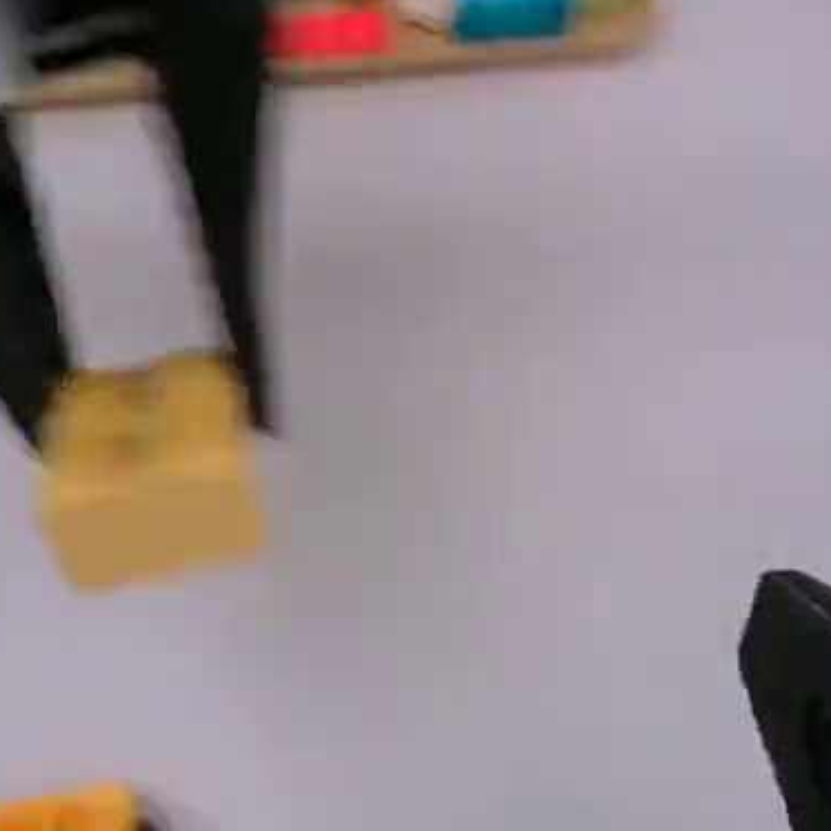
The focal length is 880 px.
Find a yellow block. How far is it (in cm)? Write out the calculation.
Pixel: (145, 492)
Edges: (35, 492), (249, 451)
Apparent size = sqrt((249 - 35)**2 + (492 - 451)**2) = 218 px
True size ~ 3.4 cm
Depth = focal length * true size / apparent size = 880 * 3.4 / 218 = 13.7 cm
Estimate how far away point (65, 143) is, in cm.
44.5
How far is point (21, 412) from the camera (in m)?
0.15
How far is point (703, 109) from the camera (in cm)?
42.2
